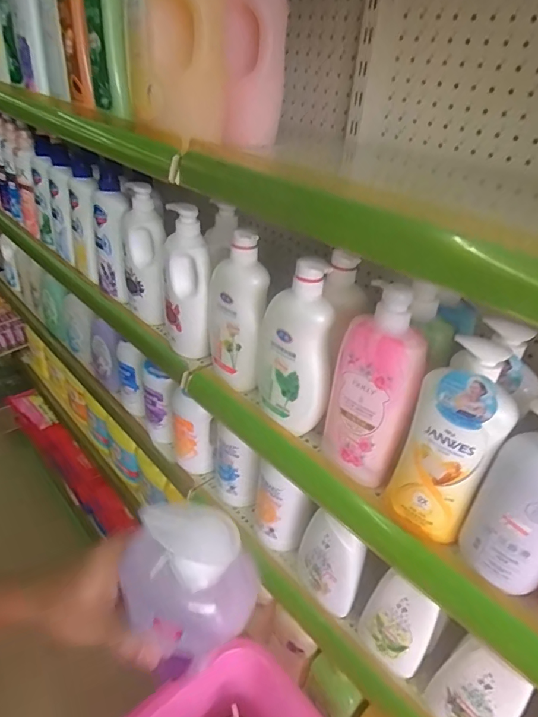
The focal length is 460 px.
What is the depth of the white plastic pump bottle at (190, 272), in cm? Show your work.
Opposite edges: (187, 203), (187, 358)
Physical span ≈ 23.9 cm
Span in pixels = 358 - 203 = 155 px
Distance from the camera = focal length · physical span / span in pixels = 460 · 23.9 / 155 = 70.9 cm
